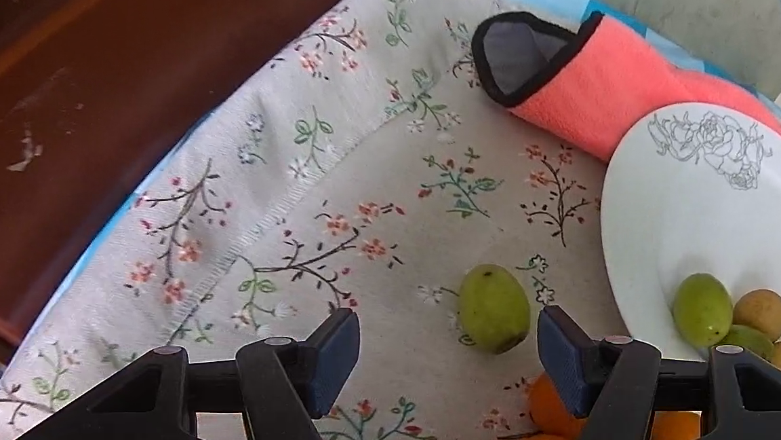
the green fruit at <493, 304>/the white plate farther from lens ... the white plate
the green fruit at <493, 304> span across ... 3 centimetres
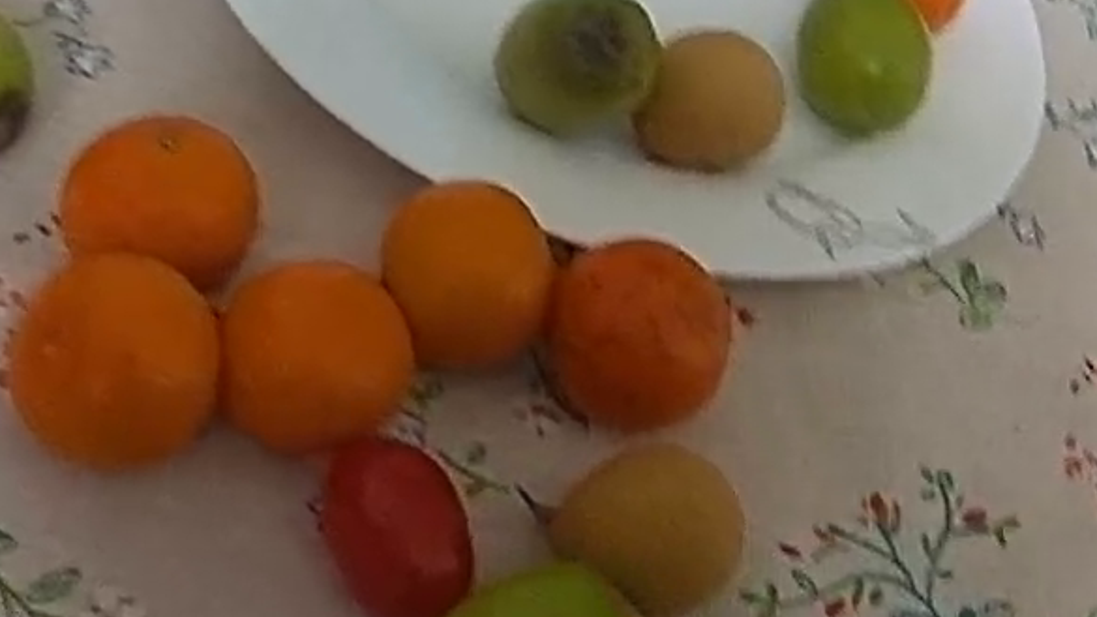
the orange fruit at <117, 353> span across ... 3 centimetres
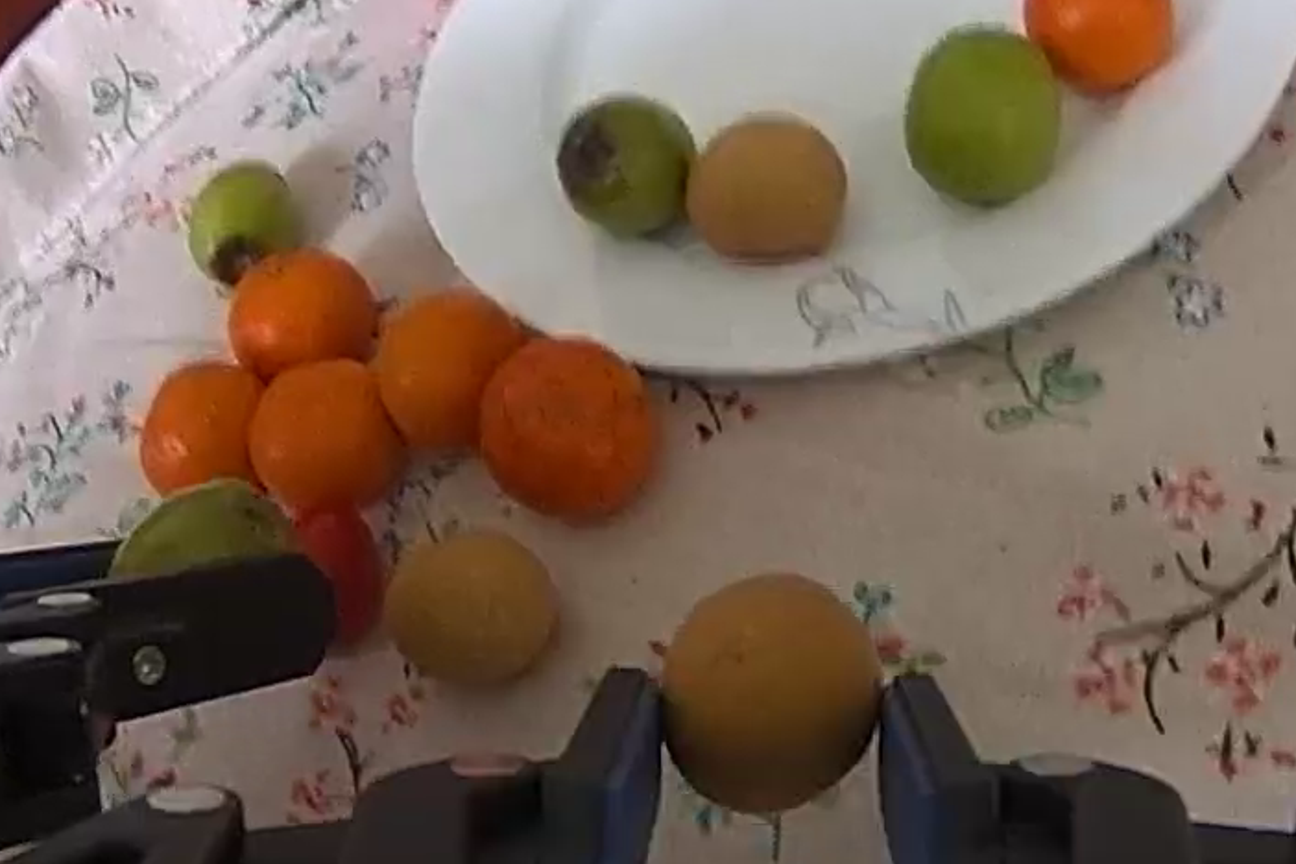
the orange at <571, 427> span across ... 3 centimetres
